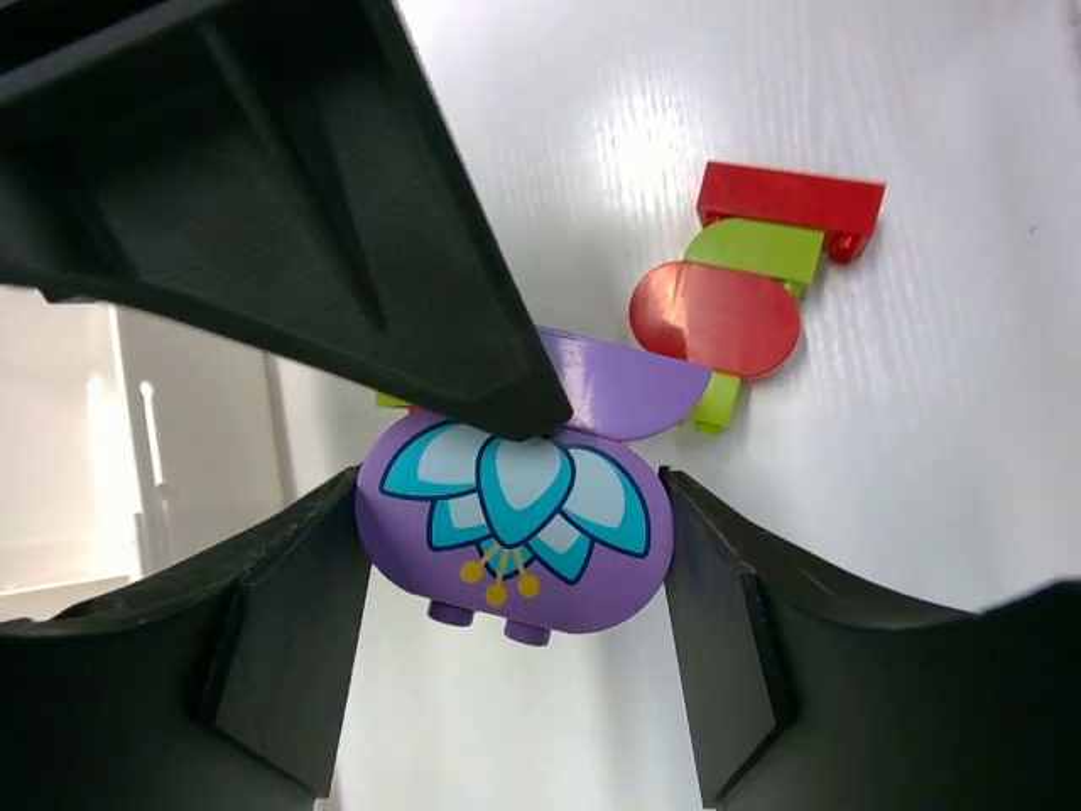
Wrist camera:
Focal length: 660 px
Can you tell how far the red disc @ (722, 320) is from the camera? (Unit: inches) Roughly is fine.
The depth is 10 in.
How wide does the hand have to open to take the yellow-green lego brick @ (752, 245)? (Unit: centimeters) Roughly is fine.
2 cm or so.
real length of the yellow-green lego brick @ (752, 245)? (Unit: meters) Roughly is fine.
Around 0.04 m, longest side.
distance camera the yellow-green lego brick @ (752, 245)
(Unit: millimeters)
Around 244 mm.
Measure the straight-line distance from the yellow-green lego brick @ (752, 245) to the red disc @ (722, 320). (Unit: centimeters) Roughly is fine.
I'd say 3 cm.
